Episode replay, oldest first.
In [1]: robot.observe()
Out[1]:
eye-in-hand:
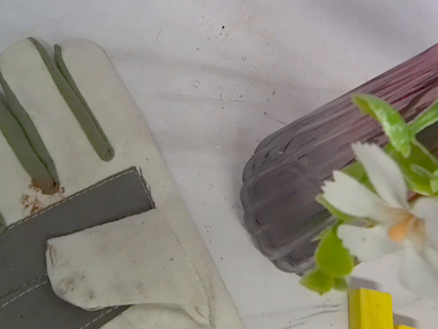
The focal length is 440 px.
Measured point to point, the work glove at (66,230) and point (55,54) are 11.3 cm apart.
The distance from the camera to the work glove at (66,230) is 26.9 cm.
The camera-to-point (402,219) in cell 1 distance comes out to 10.6 cm.
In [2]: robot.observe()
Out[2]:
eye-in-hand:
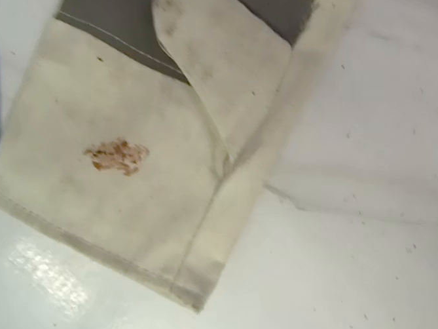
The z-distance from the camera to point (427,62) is 24.4 cm.
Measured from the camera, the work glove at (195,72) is 22.3 cm away.
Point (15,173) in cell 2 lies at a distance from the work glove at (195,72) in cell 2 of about 10.2 cm.
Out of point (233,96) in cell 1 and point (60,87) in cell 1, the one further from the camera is point (233,96) in cell 1.
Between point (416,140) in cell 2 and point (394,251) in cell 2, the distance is 6.2 cm.
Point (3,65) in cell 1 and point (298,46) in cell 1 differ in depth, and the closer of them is point (3,65) in cell 1.
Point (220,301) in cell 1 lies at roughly 29.3 cm from the camera.
